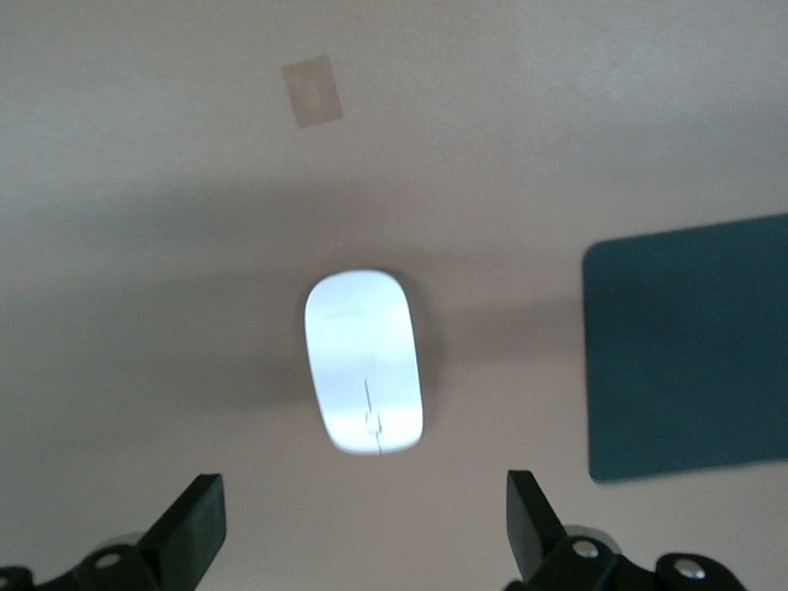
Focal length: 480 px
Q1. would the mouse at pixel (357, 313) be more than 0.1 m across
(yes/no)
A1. No.

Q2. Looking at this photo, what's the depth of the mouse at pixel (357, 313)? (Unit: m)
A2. 0.258

